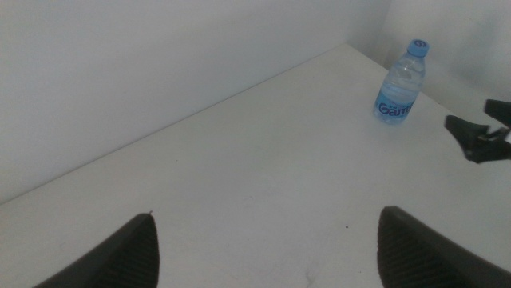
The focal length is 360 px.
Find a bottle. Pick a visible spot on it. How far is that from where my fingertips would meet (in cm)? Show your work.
Where the fingertips would meet: at (267, 238), depth ~ 11.9 cm
Bottle: at (402, 85), depth ~ 61.6 cm
Ahead = object depth - fingertip depth = 61.6 - 11.9 = 49.7 cm
Right of the fingertips ~ 24.5 cm
Down from the fingertips ~ -13.1 cm
Straight-line distance = sqrt(ahead**2 + right**2 + down**2) = sqrt(49.7**2 + 24.5**2 + (-13.1)**2) = 56.9 cm
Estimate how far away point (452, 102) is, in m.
0.868
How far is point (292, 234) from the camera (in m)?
0.556
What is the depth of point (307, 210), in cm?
58.5
